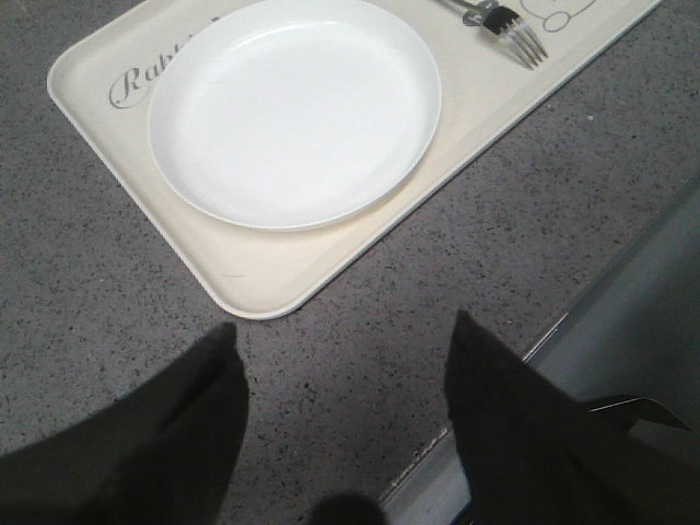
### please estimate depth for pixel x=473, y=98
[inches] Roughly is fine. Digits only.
13

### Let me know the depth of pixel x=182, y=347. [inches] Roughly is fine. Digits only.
11

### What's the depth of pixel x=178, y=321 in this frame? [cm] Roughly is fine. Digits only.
30

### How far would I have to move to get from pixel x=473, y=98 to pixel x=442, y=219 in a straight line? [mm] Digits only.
88

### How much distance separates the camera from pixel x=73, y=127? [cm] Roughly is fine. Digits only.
37

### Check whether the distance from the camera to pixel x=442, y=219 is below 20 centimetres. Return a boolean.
False

